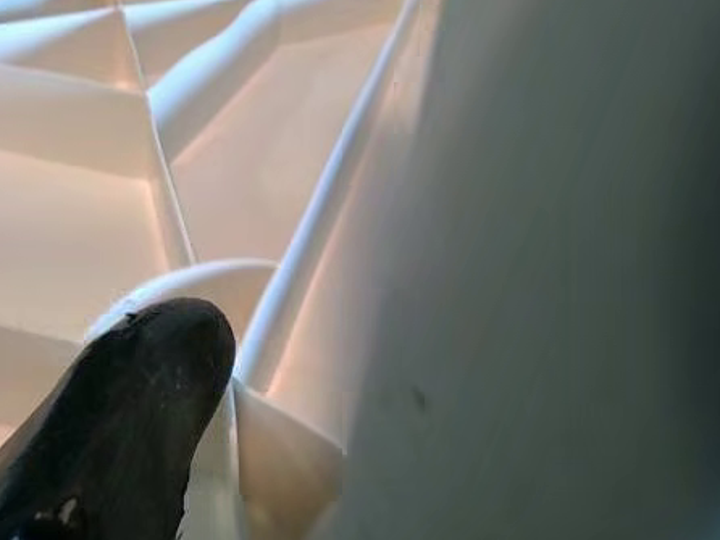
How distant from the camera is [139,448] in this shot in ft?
0.231

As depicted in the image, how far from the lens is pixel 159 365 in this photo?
78 millimetres

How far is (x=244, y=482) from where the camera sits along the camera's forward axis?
9.8 cm

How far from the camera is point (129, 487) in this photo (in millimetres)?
68

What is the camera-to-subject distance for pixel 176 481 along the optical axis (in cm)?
8.8

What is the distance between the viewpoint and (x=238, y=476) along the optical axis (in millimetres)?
97

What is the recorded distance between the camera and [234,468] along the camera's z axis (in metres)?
0.095

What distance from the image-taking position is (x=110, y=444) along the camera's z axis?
64 mm
